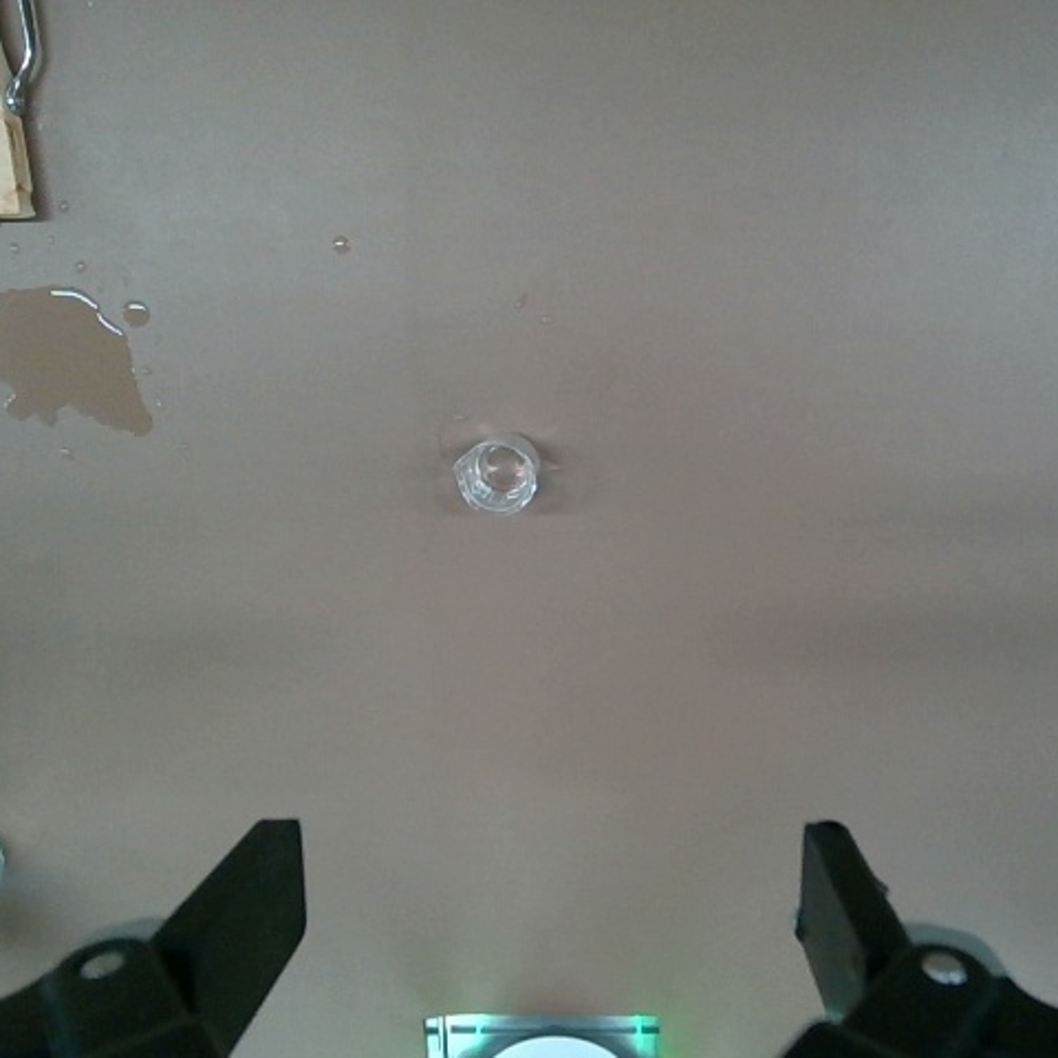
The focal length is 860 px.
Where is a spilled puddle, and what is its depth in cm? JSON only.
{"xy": [49, 342], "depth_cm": 57.1}
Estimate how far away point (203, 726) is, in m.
0.64
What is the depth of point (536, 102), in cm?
53.6
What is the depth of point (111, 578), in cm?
61.4
